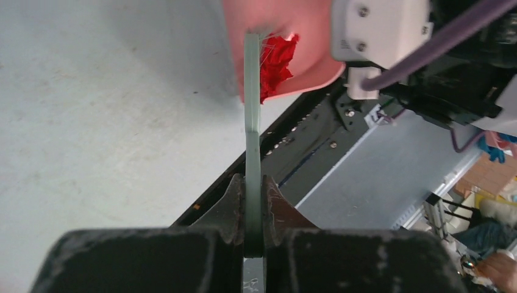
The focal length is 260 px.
how much to nudge the hand left or right for the red scrap near (x=278, y=48)
A rough figure will do. Answer: right 1 inch
How far are you from the pink dustpan near (x=286, y=18)? Measure from the fingertips. A rough figure will do. Answer: about 8 inches
